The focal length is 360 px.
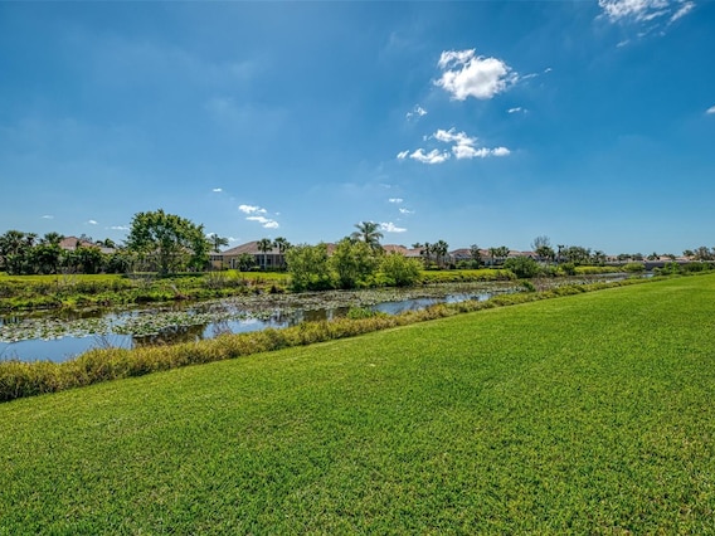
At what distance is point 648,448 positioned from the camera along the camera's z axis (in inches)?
172

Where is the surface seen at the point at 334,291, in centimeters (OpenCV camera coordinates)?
(-253, 260, 3894)

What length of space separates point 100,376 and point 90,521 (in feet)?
19.0

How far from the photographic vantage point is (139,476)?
13.8 feet

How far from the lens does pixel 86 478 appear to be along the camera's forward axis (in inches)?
165

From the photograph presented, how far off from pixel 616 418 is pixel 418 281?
44631 millimetres

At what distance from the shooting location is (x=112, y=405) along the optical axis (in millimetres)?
6388

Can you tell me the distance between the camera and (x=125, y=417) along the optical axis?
5.83 meters

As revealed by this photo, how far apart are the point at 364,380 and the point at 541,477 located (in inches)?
148

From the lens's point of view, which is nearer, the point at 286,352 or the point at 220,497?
the point at 220,497

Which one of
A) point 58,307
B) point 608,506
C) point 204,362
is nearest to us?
point 608,506

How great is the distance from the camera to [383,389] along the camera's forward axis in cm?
667

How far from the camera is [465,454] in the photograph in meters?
4.39

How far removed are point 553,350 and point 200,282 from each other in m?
34.4

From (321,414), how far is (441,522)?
105 inches

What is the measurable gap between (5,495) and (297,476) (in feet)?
10.5

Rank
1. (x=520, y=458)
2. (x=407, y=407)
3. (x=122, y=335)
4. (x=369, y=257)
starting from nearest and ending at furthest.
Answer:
(x=520, y=458)
(x=407, y=407)
(x=122, y=335)
(x=369, y=257)

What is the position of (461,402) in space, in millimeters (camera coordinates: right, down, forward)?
(1737, 2249, 5947)

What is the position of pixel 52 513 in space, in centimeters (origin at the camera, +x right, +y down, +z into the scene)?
(-312, 252, 365)

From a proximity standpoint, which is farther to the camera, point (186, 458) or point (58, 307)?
point (58, 307)

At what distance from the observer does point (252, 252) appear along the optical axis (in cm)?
7778

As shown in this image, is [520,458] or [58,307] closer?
[520,458]

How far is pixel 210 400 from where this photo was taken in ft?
21.1
